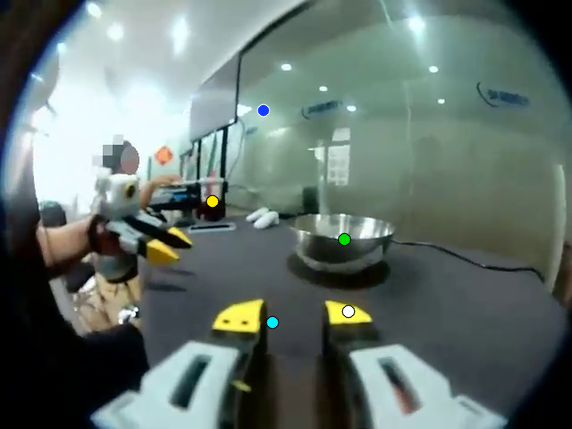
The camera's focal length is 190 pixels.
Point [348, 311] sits nine centimetres from the camera.
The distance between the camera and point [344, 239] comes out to twenty-four centimetres.
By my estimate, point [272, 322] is twenty centimetres from the camera.
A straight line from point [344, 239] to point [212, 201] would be sixty-four centimetres long.
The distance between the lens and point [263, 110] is one hundred ten centimetres.
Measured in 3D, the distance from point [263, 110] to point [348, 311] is one hundred twenty-eight centimetres.
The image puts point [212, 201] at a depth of seventy-three centimetres.
